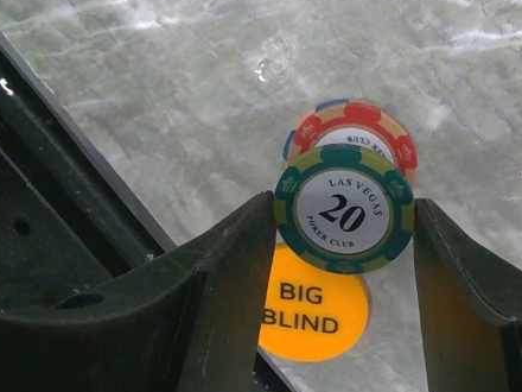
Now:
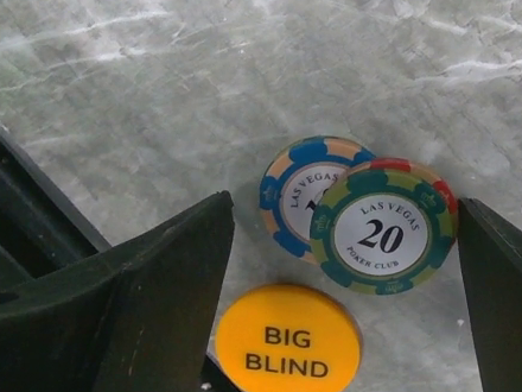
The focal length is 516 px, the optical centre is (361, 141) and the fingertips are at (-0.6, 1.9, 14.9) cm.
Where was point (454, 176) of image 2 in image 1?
[459, 140]
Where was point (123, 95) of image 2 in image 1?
[158, 61]
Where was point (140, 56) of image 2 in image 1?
[174, 24]
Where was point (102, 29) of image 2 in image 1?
out of view
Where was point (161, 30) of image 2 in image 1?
[194, 1]
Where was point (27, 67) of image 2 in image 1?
[73, 34]
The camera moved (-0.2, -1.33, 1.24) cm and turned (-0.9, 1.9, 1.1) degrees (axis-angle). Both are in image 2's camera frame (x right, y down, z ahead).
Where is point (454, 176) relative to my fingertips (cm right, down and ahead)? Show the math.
In image 1: (459, 140)
Lens distortion: small
With the camera's turn undone = (459, 140) rotated by (0.9, -1.9, -1.1) degrees = (441, 130)
Parallax in y = 130 - 176 = -46 px
Pixels from centre = 130 - 141 = -11 px
Depth = (focal length * move down - pixels from centre * move ahead) / parallax = (516 * (-1.33) - (-11) * 1.24) / (-46) = (-686.28 - (-13.64)) / (-46) = -672.64 / (-46) = 14.6 cm
Right of the camera = (x - centre x) * depth / focal length = (454 - 361) * 14.6 / 516 = 2.6 cm
Down from the camera = (y - centre y) * depth / focal length = (176 - 141) * 14.6 / 516 = 1.0 cm
Offset = (right, down, depth) - fingertips = (2.6, 1.0, 14.6) - (-0.6, 1.9, 14.9) = (3.2, -0.9, -0.3) cm
Between the fingers? maybe
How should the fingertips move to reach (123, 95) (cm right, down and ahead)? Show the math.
In image 1: (158, 61)
Lens distortion: small
With the camera's turn undone = (158, 61) rotated by (0.9, -1.9, -1.1) degrees = (136, 56)
Parallax in y = 56 - 95 = -39 px
Pixels from centre = 56 - 141 = -85 px
Depth = (focal length * move down - pixels from centre * move ahead) / parallax = (516 * (-1.33) - (-85) * 1.24) / (-39) = (-686.28 - (-105.4)) / (-39) = -580.88 / (-39) = 14.9 cm
Right of the camera = (x - centre x) * depth / focal length = (123 - 361) * 14.9 / 516 = -6.9 cm
Down from the camera = (y - centre y) * depth / focal length = (95 - 141) * 14.9 / 516 = -1.3 cm
Offset = (right, down, depth) - fingertips = (-6.9, -1.3, 14.9) - (-0.6, 1.9, 14.9) = (-6.3, -3.2, 0.0) cm
Between the fingers? no
